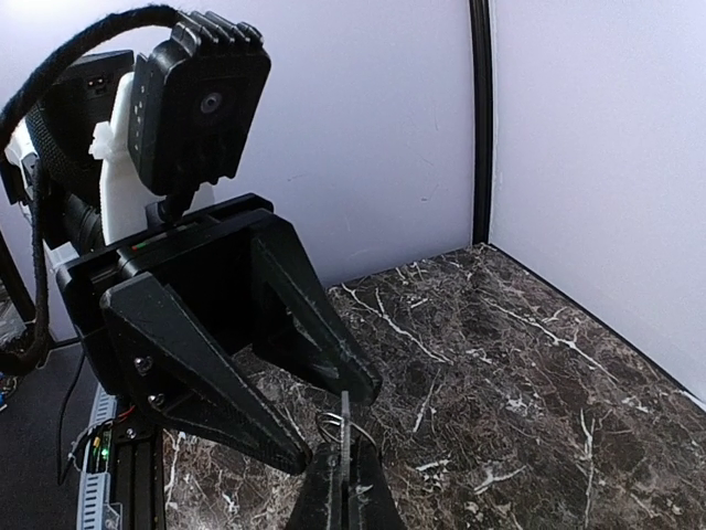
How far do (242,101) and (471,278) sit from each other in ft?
2.209

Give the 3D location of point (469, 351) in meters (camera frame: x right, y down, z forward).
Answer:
(0.191, 0.129, 0.539)

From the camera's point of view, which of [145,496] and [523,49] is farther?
[523,49]

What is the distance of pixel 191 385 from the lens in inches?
4.11

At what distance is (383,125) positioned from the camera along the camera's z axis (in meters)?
0.694

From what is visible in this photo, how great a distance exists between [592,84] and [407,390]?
1.835 ft

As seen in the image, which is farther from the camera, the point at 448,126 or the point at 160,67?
the point at 448,126

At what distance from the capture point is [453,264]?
75.9 cm

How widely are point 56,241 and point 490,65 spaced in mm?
801

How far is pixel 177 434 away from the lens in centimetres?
44.9

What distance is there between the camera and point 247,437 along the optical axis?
110 mm

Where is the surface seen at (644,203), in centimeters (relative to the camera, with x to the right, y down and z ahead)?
(46.0, -9.4, 44.3)

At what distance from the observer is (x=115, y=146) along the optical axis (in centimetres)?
10.6

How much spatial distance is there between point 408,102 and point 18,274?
843 millimetres

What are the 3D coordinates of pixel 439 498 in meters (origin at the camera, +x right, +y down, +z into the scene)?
(0.105, 0.251, 0.347)

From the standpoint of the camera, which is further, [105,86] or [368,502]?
[105,86]

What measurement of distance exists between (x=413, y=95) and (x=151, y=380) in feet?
2.334

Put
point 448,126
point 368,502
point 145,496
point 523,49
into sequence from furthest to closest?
1. point 448,126
2. point 523,49
3. point 145,496
4. point 368,502

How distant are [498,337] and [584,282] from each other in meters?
0.221

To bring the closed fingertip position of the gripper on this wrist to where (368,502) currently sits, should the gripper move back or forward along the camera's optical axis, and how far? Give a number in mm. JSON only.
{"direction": "back", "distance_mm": 29}

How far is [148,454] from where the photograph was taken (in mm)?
416

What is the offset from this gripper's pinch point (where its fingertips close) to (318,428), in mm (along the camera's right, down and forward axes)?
(-31, 155, 357)

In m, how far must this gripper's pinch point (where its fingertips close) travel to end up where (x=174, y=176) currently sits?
0.094

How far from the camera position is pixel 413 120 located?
2.332 ft

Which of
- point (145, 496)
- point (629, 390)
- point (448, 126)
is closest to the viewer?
point (145, 496)

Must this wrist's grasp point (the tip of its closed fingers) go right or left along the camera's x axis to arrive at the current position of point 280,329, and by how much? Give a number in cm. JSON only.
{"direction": "left", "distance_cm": 2.7}

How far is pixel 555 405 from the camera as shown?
424 millimetres
